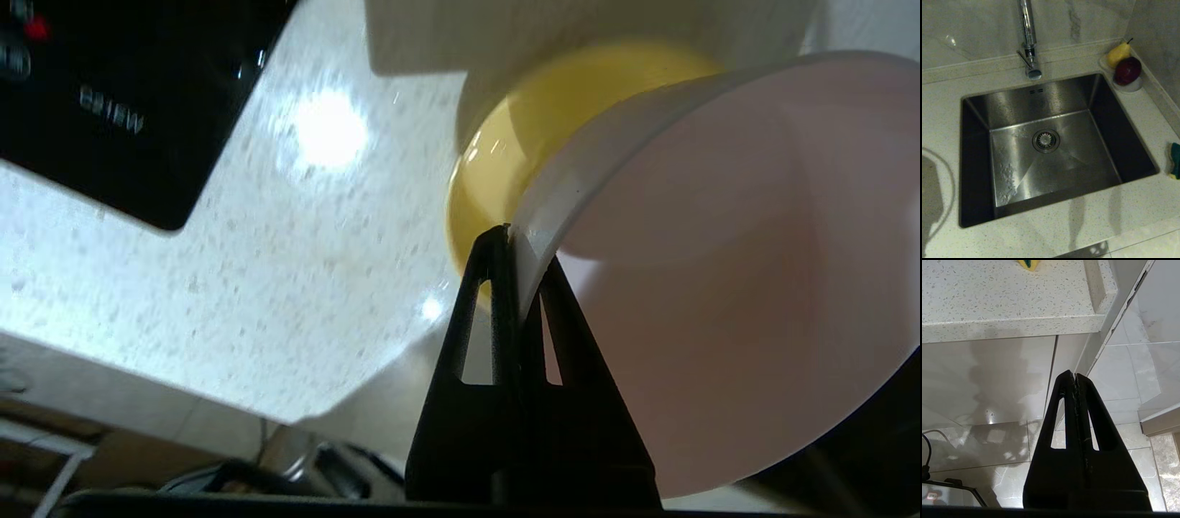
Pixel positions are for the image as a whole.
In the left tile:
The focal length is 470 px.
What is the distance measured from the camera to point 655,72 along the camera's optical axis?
202 mm

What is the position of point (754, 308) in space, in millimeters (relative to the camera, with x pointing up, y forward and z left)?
(-15, 159, -100)

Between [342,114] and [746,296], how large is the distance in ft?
0.558

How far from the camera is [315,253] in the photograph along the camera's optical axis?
23.3cm

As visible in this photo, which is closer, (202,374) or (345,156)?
(345,156)

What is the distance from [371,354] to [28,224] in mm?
171

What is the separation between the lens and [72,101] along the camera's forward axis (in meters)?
0.175

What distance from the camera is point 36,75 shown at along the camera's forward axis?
0.169m

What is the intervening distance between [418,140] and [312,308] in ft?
0.356

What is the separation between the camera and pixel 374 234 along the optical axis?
0.232 meters

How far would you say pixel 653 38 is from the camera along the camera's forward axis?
0.197 m

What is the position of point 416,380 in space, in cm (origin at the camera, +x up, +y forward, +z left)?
(-7.1, 29.1, 2.8)

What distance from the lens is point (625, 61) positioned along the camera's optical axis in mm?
199

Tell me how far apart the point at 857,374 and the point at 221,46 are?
9.38 inches

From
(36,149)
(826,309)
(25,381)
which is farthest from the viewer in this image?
(25,381)

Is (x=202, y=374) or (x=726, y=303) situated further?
(x=202, y=374)

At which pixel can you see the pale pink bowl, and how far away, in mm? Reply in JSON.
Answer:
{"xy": [727, 273], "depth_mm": 163}

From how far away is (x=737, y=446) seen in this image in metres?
0.151
